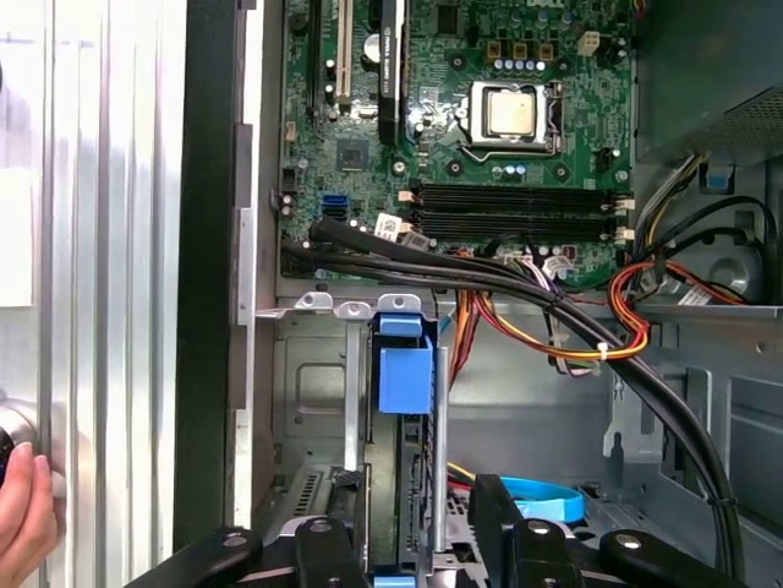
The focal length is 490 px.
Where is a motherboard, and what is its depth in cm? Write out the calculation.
Position in the image: (449, 125)
Endpoints: (282, 140), (631, 142)
Size in pixels = √((631 − 282)² + (142 − 140)²) = 349 px
Real size ≈ 24.6 cm
Depth = focal length × real size ÷ size in pixels = 490 × 24.6 ÷ 349 = 34.5 cm
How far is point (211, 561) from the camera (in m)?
0.09
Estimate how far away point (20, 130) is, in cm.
34.3
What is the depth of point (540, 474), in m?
0.35
